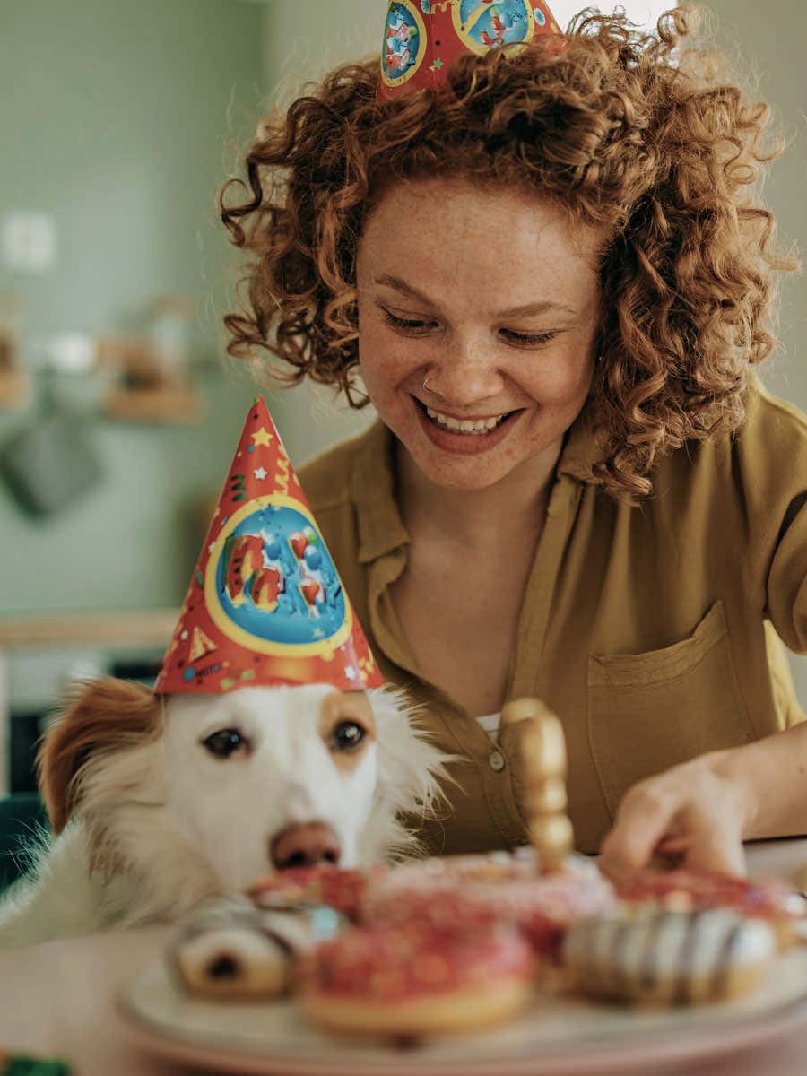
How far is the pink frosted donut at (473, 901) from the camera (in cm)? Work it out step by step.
Endpoints: (374, 875), (598, 914)
Actual size ~ 8.6 cm
Size in pixels = sqrt((598 - 374)**2 + (914 - 875)**2) = 227 px
Focal length ~ 1380 px
Distance = focal length * actual size / size in pixels = 1380 * 8.6 / 227 = 52.3 cm
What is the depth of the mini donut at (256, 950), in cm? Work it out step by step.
Endpoints: (179, 928), (329, 939)
Actual size ~ 5.5 cm
Size in pixels = sqrt((329 - 179)**2 + (939 - 928)**2) = 150 px
Distance = focal length * actual size / size in pixels = 1380 * 5.5 / 150 = 50.6 cm
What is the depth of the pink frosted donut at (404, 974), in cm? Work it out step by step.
Endpoints: (299, 983), (537, 978)
Actual size ~ 7.6 cm
Size in pixels = sqrt((537 - 299)**2 + (983 - 978)**2) = 238 px
Distance = focal length * actual size / size in pixels = 1380 * 7.6 / 238 = 44.1 cm
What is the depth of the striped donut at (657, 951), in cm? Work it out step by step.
Endpoints: (560, 952), (778, 956)
Actual size ~ 7.4 cm
Size in pixels = sqrt((778 - 560)**2 + (956 - 952)**2) = 218 px
Distance = focal length * actual size / size in pixels = 1380 * 7.4 / 218 = 46.8 cm
